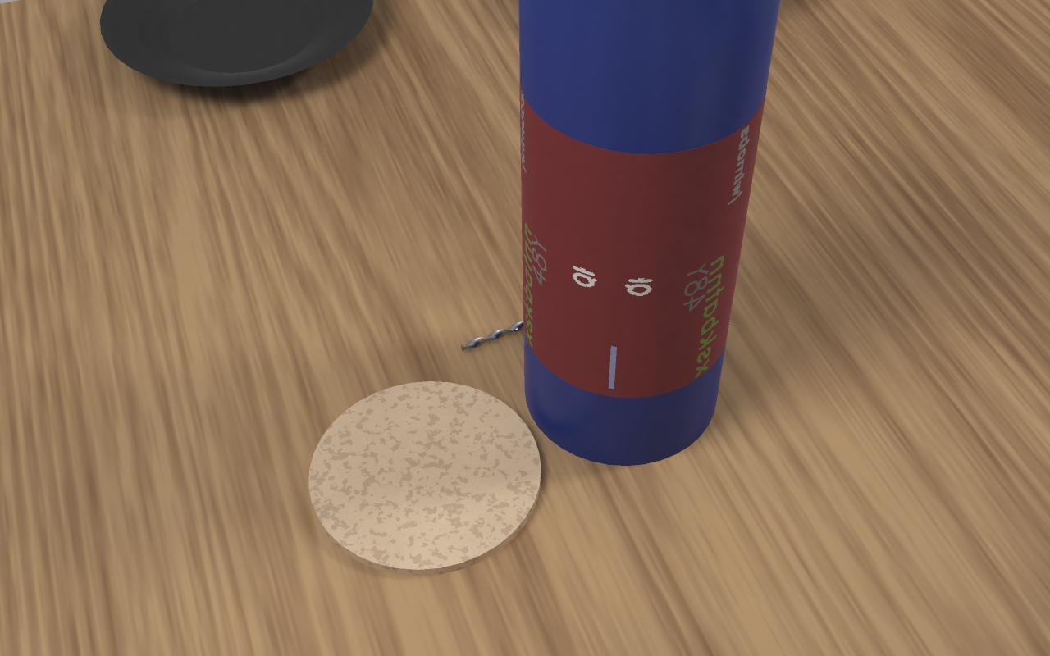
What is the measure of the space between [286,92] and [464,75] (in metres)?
0.09

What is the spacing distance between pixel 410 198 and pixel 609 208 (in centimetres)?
21.3

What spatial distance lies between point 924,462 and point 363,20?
0.35 m

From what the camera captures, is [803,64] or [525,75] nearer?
[525,75]

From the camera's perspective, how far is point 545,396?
1.536 feet

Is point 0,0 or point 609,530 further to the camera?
point 0,0

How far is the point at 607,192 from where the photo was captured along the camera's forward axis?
378 millimetres

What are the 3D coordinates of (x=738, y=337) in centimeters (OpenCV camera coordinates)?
(8.8, 0.4, 51.9)

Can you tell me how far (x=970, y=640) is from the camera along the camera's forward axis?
424 millimetres

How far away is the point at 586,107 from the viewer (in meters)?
0.36

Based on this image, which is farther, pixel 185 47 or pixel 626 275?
pixel 185 47

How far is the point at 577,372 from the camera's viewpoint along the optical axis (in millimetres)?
443

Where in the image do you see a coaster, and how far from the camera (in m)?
(425, 478), 0.467 m

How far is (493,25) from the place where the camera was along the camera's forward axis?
674 millimetres

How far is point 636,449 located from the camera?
1.537 ft

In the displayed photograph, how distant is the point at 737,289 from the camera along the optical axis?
1.765 ft

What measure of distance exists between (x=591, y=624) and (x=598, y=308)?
108 mm

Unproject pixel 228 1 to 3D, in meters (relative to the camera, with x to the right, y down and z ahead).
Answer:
(-0.160, -0.177, 0.684)
